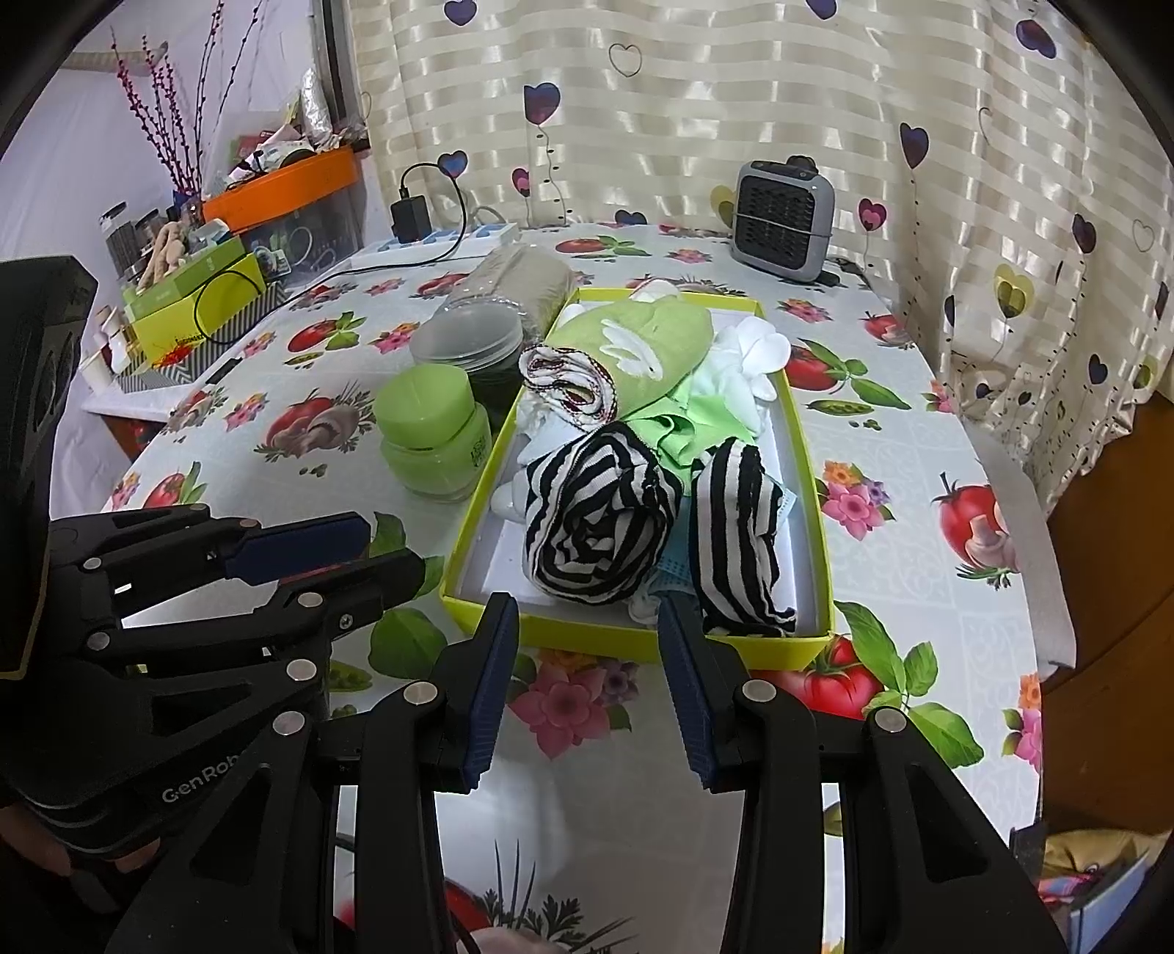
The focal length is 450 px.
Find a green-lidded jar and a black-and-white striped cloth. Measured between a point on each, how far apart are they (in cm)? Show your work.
Green-lidded jar: pixel (430, 419), depth ≈ 20.1 cm
Black-and-white striped cloth: pixel (601, 501), depth ≈ 16.7 cm
Gap in the image plane ≈ 8.7 cm
Depth gap = 20.1 - 16.7 = 3.4 cm
Straight-line distance = √(gap in the image plane² + depth gap²) = √(8.7² + 3.4²) = 9.3 cm
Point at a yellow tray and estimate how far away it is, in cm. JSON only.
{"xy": [572, 630], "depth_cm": 16.4}
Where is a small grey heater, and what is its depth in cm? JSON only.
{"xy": [784, 203], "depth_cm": 37.8}
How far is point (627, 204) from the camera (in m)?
0.559
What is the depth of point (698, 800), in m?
0.135
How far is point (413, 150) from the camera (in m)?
0.529
